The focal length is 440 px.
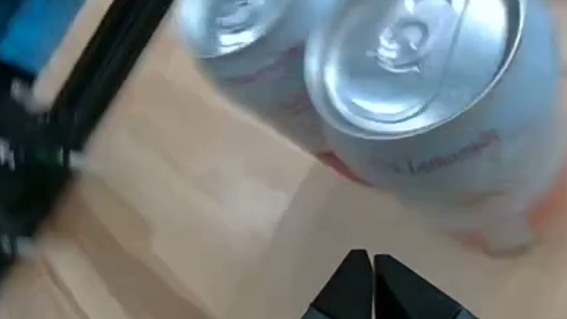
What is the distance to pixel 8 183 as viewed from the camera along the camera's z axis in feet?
1.553

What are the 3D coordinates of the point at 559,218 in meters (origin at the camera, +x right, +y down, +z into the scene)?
(0.117, 0.024, 0.170)

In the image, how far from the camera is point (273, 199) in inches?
12.83

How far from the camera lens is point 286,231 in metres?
0.252

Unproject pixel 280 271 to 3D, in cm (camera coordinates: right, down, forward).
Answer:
(-0.1, 6.3, 24.5)

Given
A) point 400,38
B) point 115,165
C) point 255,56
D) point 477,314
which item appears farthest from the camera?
point 115,165

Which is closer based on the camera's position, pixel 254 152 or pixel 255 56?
pixel 255 56

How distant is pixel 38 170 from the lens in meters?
0.484

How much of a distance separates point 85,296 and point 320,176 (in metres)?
0.285

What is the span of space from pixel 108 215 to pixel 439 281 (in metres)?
0.341

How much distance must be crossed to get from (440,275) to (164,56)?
1.239ft

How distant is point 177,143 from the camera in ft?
1.356

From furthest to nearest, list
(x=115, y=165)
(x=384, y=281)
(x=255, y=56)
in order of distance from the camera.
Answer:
(x=115, y=165)
(x=255, y=56)
(x=384, y=281)

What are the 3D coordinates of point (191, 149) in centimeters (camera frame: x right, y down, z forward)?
(-8.0, -0.8, 40.1)

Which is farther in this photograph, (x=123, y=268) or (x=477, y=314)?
(x=123, y=268)

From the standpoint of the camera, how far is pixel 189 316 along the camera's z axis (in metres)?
0.335

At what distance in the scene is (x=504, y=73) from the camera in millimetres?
87

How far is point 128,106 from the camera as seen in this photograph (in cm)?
48.2

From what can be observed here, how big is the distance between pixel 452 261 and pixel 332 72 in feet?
0.405

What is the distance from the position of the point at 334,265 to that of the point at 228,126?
191mm

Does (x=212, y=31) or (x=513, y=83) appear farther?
(x=212, y=31)

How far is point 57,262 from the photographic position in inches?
18.14

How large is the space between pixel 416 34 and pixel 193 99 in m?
0.342
